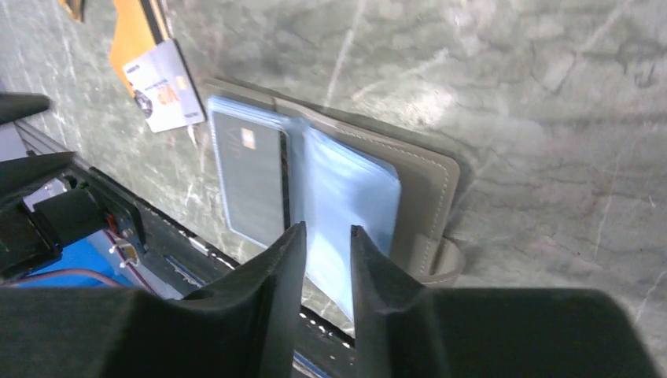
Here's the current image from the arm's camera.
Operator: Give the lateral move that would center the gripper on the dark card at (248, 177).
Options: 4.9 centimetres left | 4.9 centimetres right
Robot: 4.9 centimetres left
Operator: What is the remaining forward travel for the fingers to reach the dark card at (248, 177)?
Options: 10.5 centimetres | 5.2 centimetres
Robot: 5.2 centimetres
